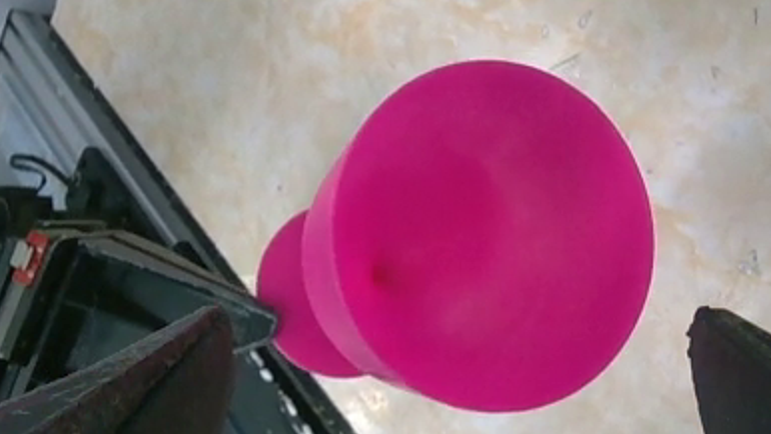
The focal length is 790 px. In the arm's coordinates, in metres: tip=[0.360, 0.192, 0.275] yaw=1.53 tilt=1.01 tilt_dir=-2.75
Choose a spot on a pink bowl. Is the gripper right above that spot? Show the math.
Pink bowl: at (478, 231)
Going straight down, the gripper lands at: (576, 302)
Offset right in the image ≈ -0.021 m
Offset up in the image ≈ 0.016 m
Image right, in the arm's axes = (cos(yaw), sin(yaw)) = (cos(1.53), sin(1.53)) = (0.041, 0.999)
Image up, in the arm's axes = (-sin(yaw), cos(yaw)) = (-0.999, 0.041)
Move = offset right × image right + offset up × image up = -0.021 × (0.041, 0.999) + 0.016 × (-0.999, 0.041) = (-0.017, -0.020) m
Target = tip + move = (0.360, 0.192) + (-0.017, -0.020) = (0.343, 0.172) m
Distance to move = √((-0.017)² + (-0.020)²) = 0.026 m
Lined up (within 0.02 m)? 0.026 ≥ 0.02, so no
